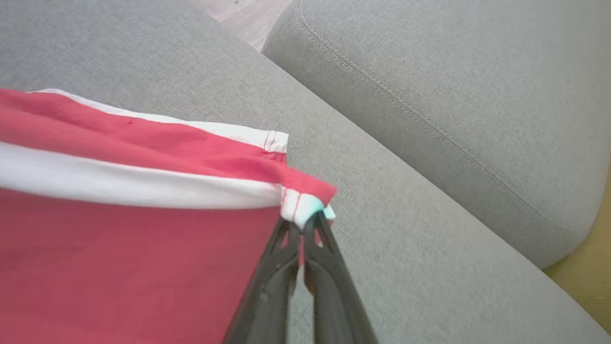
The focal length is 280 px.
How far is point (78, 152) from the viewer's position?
6.13 inches

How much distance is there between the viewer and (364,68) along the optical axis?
0.387m

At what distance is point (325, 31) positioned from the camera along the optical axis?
1.290 feet

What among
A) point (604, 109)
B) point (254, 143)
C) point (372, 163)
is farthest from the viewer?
point (604, 109)

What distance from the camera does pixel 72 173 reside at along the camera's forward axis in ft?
0.499

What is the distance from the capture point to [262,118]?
0.874 ft

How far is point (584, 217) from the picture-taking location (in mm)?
386

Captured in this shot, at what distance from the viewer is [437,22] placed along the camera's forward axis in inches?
16.48

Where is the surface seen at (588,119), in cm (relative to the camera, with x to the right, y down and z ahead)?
(44.7, -8.3, 44.5)

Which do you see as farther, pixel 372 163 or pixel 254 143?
pixel 372 163

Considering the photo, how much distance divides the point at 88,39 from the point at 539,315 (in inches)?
19.72

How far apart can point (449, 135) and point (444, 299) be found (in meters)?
0.220

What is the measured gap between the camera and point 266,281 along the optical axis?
6.9 cm

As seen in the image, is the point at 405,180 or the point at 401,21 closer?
the point at 405,180

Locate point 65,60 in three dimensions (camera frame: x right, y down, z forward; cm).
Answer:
(-20.4, -9.6, 23.4)

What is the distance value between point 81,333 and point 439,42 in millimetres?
489

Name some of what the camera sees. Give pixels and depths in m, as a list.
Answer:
- garment [101,235]: 0.170 m

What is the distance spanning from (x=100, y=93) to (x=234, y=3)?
29.46 inches
